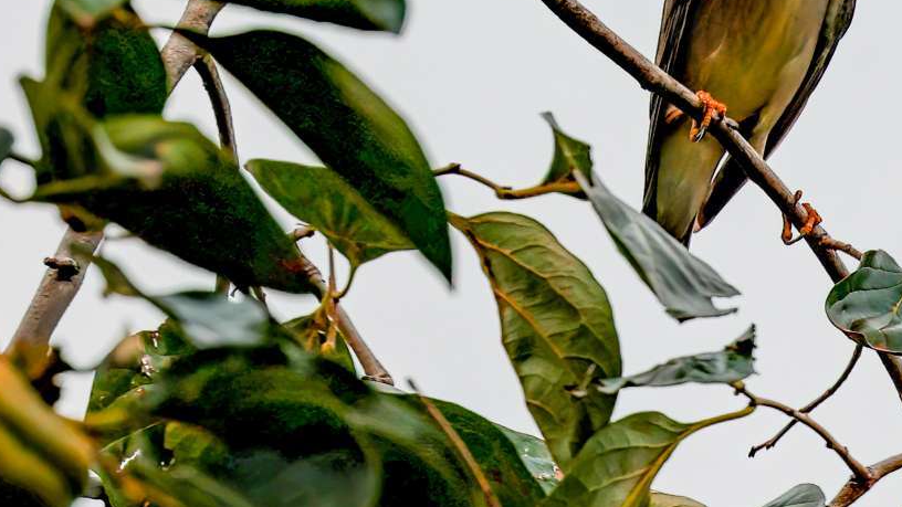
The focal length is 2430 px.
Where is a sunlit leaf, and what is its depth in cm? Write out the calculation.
Pixel: (344, 129)
Opposite edges: (244, 33), (449, 243)
Span in pixels = √((449 − 244)² + (243 − 33)²) = 293 px
Real span ≈ 10.5 cm
Depth = focal length × real span ÷ span in pixels = 2430 × 10.5 ÷ 293 = 87.1 cm
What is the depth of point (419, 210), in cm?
88.0
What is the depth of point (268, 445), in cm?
80.3
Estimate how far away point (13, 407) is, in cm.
71.1
